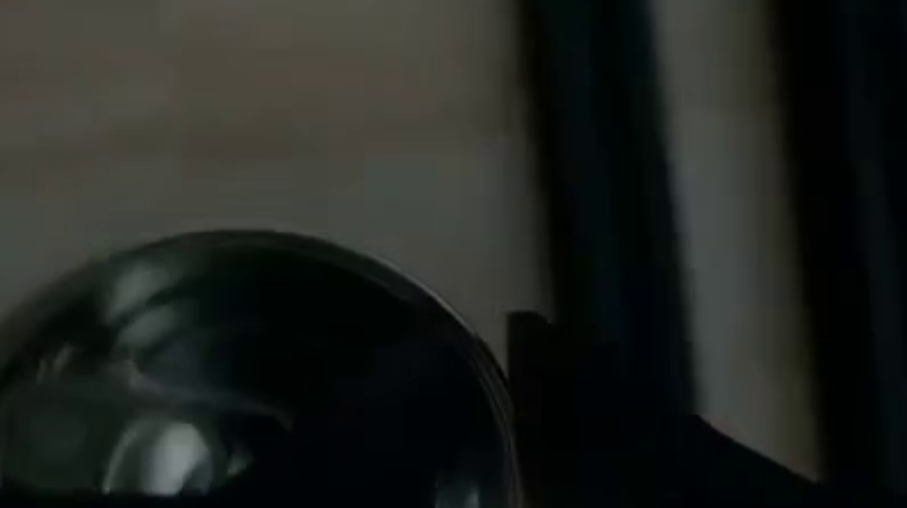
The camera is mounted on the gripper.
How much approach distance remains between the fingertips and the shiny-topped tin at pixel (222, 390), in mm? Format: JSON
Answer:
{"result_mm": 22}
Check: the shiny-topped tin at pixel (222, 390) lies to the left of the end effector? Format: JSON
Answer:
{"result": true}
